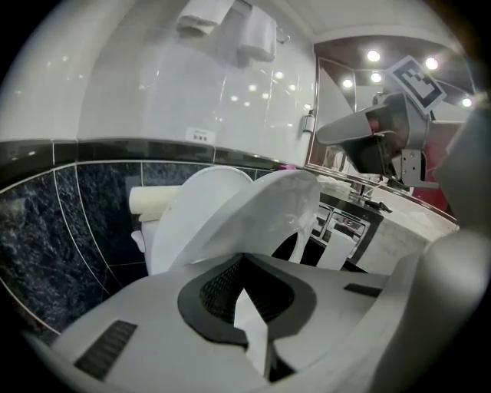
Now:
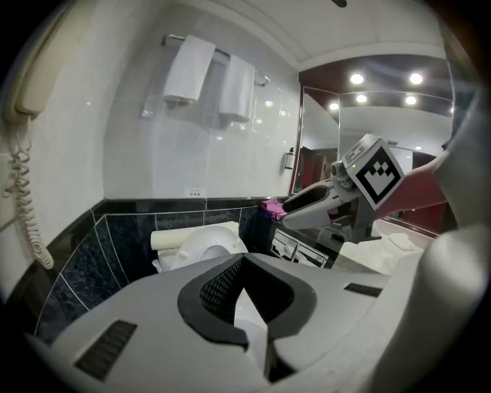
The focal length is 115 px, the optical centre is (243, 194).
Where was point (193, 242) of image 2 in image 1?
[198, 190]
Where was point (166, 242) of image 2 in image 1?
[152, 203]
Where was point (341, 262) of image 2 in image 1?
[383, 229]
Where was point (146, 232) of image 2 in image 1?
[126, 189]
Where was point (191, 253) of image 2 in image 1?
[193, 211]
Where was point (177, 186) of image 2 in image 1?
[177, 123]
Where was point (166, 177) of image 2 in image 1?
[163, 110]
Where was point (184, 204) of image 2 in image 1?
[184, 151]
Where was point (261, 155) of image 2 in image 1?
[281, 110]
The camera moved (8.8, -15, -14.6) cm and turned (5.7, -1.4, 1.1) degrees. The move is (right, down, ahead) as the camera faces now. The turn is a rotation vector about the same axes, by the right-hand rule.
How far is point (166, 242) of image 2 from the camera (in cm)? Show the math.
Same point in image 1: (152, 203)
Lens distortion: too large to triangulate
Depth ~ 41.0 cm
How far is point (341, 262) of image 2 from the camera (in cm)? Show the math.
Same point in image 1: (383, 229)
Lens distortion: too large to triangulate
Depth ~ 35.8 cm
